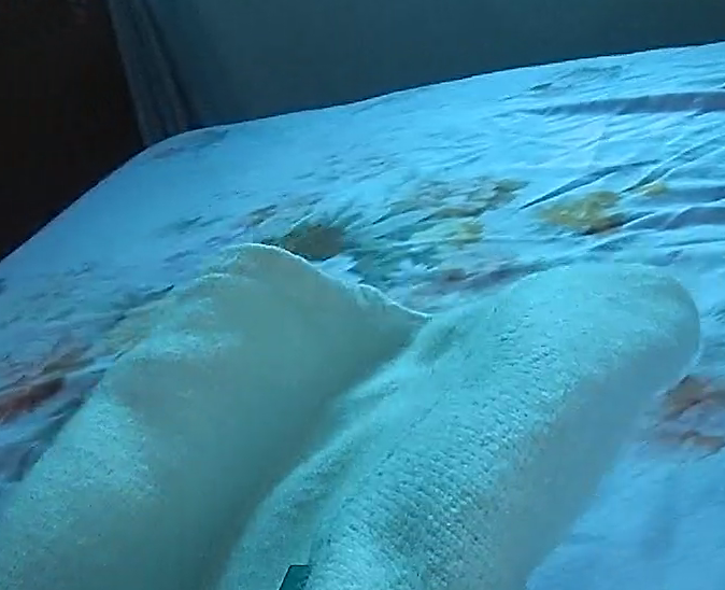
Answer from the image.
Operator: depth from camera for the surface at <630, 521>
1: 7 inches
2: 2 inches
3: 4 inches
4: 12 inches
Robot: 4
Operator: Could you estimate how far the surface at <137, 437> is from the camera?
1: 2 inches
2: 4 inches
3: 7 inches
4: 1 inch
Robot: 3
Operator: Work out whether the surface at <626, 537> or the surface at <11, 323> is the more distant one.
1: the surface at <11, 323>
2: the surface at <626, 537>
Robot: 1
